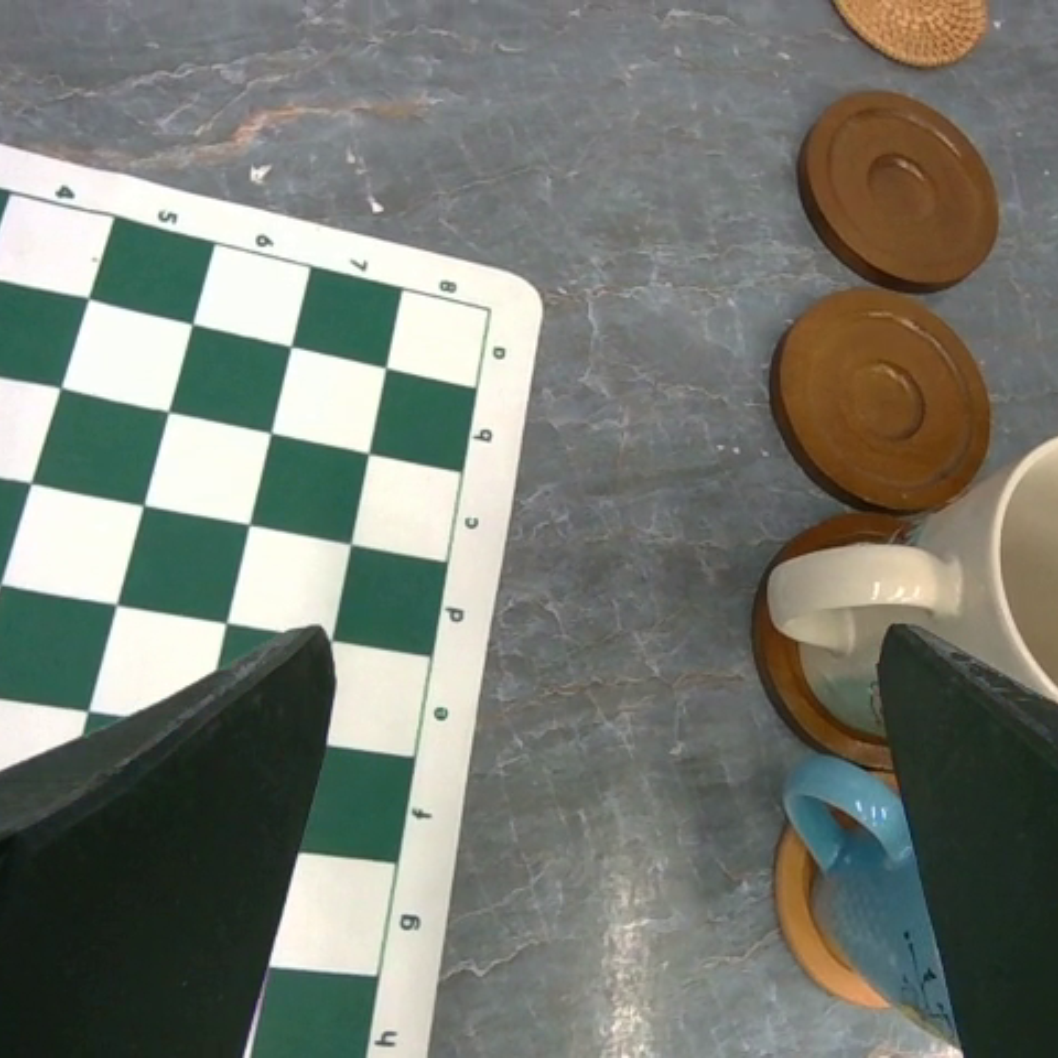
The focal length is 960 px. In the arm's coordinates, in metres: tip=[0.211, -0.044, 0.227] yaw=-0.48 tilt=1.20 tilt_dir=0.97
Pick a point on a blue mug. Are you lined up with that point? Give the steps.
Blue mug: at (871, 915)
Where the gripper would land, going straight down: (446, 753)
Gap right in the image: about 0.129 m
Gap up in the image: about -0.055 m
Image right, in the arm's axes = (cos(yaw), sin(yaw)) = (cos(-0.48), sin(-0.48)) = (0.887, -0.462)
Image up, in the arm's axes = (-sin(yaw), cos(yaw)) = (0.462, 0.887)
Move = gap right * image right + gap up * image up = 0.129 * (0.887, -0.462) + (-0.055) * (0.462, 0.887) = (0.089, -0.108) m
Goal = tip + move = (0.211, -0.044) + (0.089, -0.108) = (0.300, -0.152) m
Distance to move = sqrt(0.089^2 + (-0.108)^2) = 0.140 m
Lined up (within 0.02 m)? 0.140 >= 0.02, so no
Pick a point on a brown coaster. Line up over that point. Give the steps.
Brown coaster: at (878, 384)
Where the gripper would land, going straight down: (446, 753)
Gap right in the image: about 0.190 m
Gap up in the image: about 0.169 m
Image right, in the arm's axes = (cos(yaw), sin(yaw)) = (cos(-0.48), sin(-0.48)) = (0.887, -0.462)
Image up, in the arm's axes = (-sin(yaw), cos(yaw)) = (0.462, 0.887)
Move = gap right * image right + gap up * image up = 0.190 * (0.887, -0.462) + 0.169 * (0.462, 0.887) = (0.247, 0.062) m
Goal = tip + move = (0.211, -0.044) + (0.247, 0.062) = (0.458, 0.018) m
Distance to move = sqrt(0.247^2 + 0.062^2) = 0.255 m
Lined up before the move (within 0.02 m)? 0.255 >= 0.02, so no
